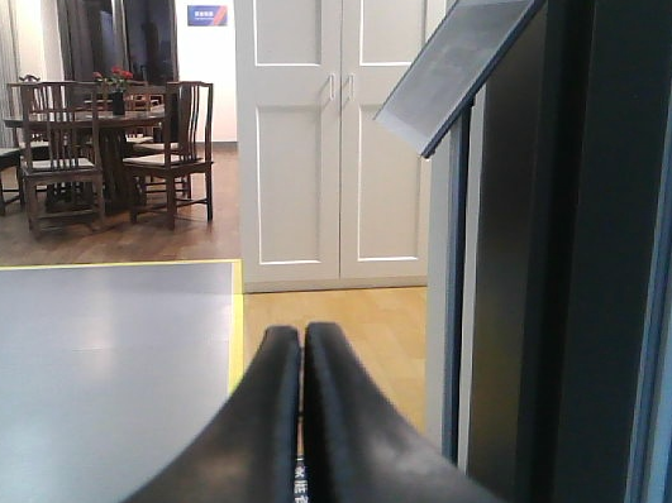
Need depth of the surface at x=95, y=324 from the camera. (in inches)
Around 97.8in.
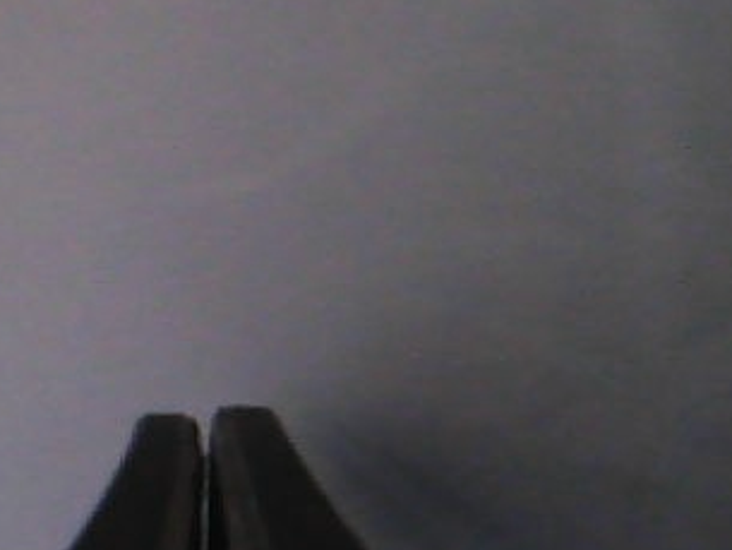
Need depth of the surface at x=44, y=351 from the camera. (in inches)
Around 7.0in.
